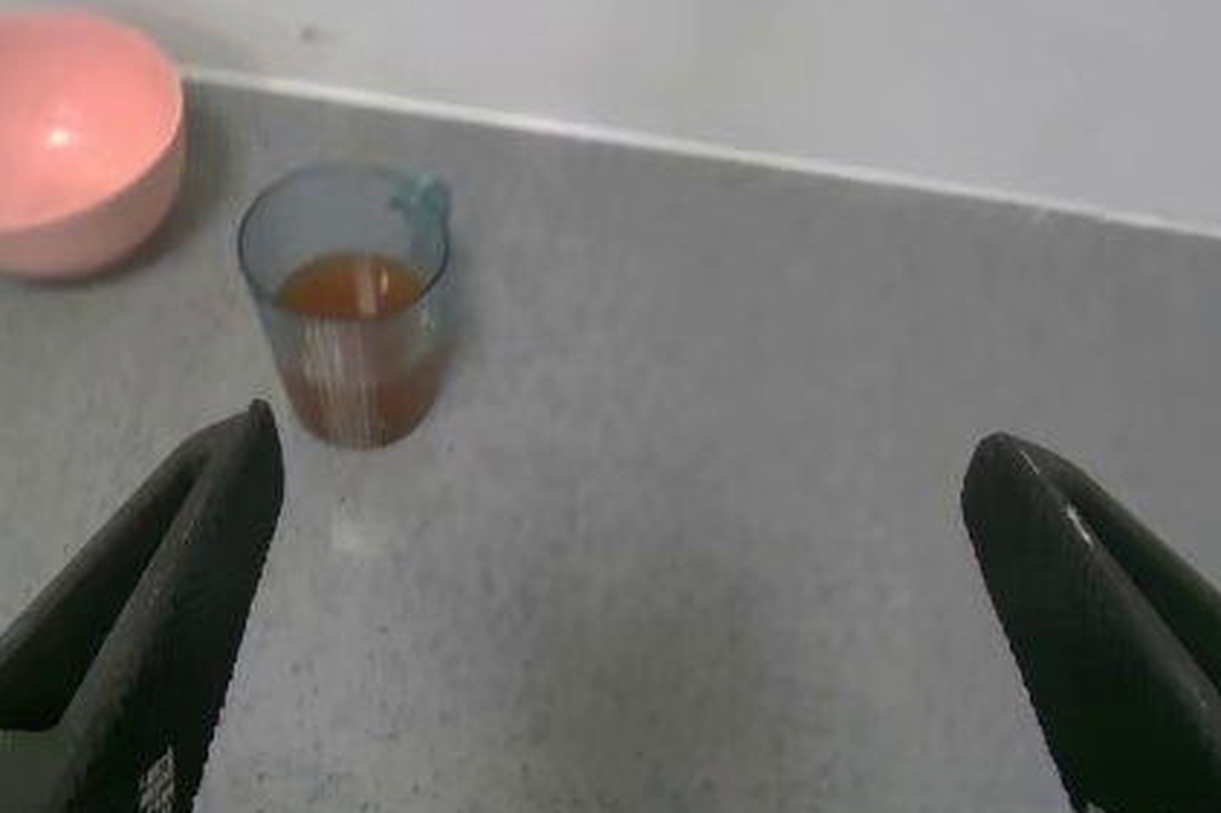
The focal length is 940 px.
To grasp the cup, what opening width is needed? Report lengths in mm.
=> 75mm wide.
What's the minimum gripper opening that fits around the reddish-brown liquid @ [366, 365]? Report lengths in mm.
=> About 72mm.
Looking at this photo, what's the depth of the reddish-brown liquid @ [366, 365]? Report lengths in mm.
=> About 395mm from the camera.
